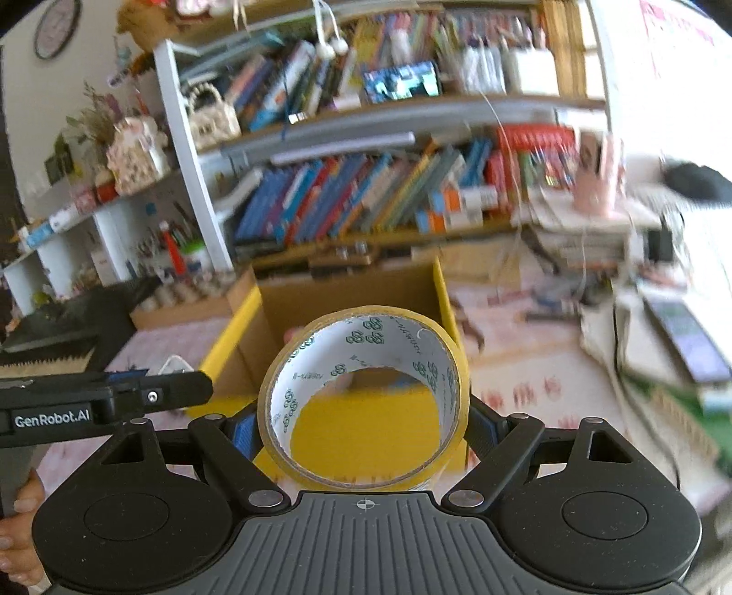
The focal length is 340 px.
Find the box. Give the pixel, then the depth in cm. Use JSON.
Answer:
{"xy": [347, 293], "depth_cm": 42.2}

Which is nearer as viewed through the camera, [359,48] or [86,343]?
[359,48]

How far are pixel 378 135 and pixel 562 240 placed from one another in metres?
0.45

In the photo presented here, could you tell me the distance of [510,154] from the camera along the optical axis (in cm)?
66.6

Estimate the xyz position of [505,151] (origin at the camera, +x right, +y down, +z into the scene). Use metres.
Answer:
(0.312, -0.375, 0.666)

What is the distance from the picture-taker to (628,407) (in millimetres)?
279

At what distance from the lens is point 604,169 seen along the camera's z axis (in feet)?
1.49

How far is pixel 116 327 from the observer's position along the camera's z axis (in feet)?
2.05

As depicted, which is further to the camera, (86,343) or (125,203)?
(125,203)

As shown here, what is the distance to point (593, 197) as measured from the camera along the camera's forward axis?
1.634 ft

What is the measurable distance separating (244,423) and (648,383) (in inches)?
15.02

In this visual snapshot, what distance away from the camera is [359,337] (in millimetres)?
142

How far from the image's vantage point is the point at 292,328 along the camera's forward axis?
45.1 cm

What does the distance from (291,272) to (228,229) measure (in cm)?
19.4

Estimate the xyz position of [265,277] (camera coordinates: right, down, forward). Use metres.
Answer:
(-0.240, -0.092, 0.768)

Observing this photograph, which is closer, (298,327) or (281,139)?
(298,327)

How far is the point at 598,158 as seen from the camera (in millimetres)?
447

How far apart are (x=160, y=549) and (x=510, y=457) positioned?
0.236 ft
